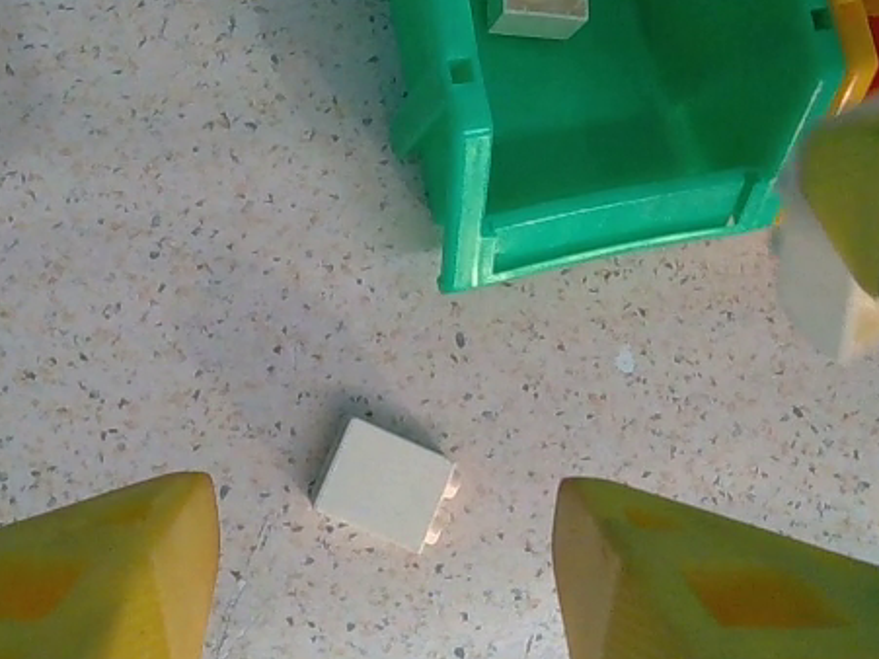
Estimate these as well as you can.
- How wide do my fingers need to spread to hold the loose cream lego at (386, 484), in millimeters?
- 42 millimeters
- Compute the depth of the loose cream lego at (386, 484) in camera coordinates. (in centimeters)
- 24.3 centimeters
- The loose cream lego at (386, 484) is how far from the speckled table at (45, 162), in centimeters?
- 15.5 centimeters
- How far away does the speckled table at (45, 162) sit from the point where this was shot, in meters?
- 0.254 meters
